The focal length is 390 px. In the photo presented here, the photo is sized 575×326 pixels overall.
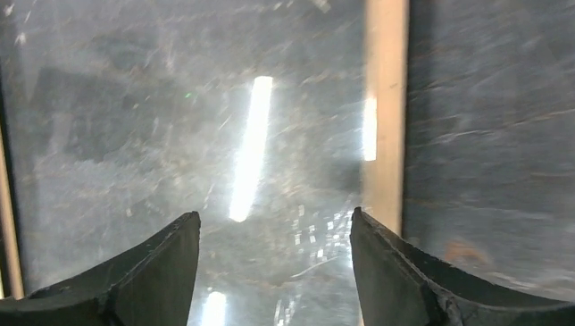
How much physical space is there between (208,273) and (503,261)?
16.7 centimetres

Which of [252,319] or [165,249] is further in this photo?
[252,319]

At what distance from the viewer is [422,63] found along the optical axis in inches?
7.03

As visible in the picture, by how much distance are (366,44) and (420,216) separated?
0.285 feet

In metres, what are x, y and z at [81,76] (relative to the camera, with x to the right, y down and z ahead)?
(-0.145, -0.061, 0.268)

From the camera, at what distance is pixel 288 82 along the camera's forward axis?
0.676 ft

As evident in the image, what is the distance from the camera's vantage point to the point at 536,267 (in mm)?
170

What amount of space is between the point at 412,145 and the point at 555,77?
0.062m

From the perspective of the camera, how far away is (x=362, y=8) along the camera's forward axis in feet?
0.611

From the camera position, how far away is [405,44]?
0.592 ft

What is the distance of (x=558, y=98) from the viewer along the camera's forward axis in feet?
0.524

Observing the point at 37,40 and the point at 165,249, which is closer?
the point at 165,249

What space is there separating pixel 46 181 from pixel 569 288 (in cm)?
34.3

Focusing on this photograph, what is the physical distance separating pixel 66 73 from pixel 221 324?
0.681ft

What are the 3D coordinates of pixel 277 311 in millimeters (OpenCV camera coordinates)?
(-6, 89, 227)

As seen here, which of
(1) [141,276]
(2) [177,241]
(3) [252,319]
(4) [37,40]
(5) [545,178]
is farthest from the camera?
(4) [37,40]

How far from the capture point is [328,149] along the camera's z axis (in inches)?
7.95

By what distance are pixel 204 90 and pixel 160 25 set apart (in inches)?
1.99

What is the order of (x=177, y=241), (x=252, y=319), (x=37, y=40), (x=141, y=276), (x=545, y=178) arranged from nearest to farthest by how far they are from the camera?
(x=141, y=276)
(x=177, y=241)
(x=545, y=178)
(x=252, y=319)
(x=37, y=40)

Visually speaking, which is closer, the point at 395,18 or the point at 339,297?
the point at 395,18

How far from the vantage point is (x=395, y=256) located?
97 mm

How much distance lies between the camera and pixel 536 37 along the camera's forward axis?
0.525 ft

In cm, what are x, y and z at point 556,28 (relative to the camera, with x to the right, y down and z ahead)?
(10.7, -5.4, 15.7)
